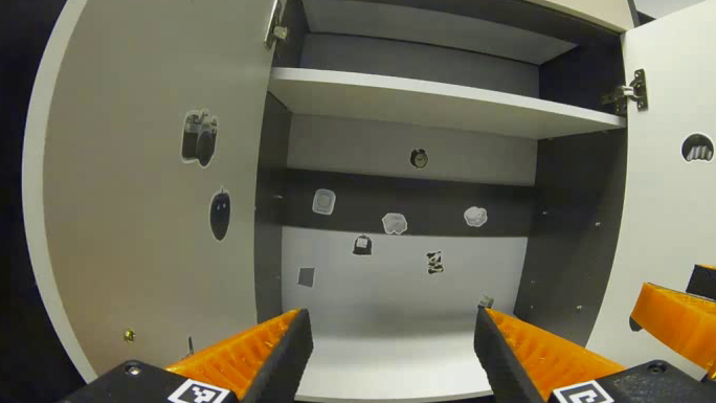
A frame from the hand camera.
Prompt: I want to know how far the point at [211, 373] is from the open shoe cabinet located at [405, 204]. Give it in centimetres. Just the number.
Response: 52.9

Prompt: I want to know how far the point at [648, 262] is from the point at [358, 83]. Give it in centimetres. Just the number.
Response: 40.3

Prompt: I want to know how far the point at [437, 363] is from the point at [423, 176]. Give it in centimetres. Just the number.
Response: 37.4

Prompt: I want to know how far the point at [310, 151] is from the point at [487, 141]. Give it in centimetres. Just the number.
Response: 32.8

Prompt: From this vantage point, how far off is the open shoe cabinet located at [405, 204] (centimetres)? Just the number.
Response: 59.6

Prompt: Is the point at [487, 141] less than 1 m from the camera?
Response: yes

